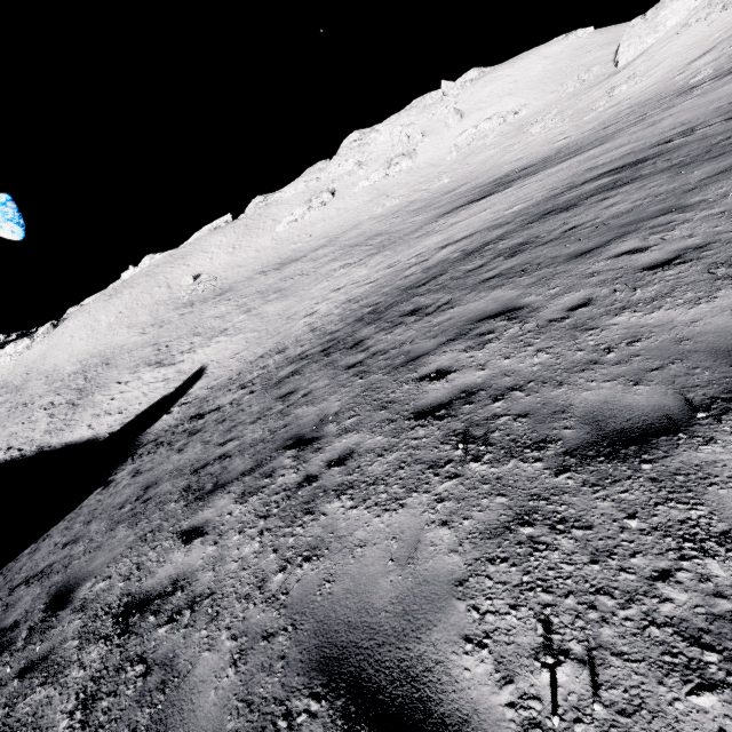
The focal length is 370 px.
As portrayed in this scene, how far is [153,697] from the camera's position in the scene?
9.41 ft

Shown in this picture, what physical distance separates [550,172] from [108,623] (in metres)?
28.0

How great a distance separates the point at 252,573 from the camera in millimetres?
3645

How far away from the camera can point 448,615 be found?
7.48 ft

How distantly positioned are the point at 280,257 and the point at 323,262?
20.2 meters

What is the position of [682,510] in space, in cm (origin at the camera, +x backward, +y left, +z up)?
(-223, -192, -88)

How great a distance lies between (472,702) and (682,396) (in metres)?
2.80

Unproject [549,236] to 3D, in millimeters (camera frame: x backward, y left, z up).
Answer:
(-10320, -5176, 3660)

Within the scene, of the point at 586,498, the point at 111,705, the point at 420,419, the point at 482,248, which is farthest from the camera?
the point at 482,248

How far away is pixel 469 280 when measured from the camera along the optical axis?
1022cm

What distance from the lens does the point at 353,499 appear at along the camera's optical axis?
3865 mm

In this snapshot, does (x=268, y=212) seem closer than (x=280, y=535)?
No

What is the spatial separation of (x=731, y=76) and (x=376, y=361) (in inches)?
1427

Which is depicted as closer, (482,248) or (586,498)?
(586,498)

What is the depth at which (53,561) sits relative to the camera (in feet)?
25.7

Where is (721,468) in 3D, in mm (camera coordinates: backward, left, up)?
(-2350, -2280, -657)

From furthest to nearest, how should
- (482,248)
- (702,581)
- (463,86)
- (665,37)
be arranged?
1. (463,86)
2. (665,37)
3. (482,248)
4. (702,581)

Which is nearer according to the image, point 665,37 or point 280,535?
point 280,535

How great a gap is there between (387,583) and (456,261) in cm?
1262

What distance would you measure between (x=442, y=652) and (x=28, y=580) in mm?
9559

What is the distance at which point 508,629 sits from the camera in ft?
6.78

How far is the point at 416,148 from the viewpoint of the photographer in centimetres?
6328

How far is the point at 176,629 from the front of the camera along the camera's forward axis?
3.33 meters
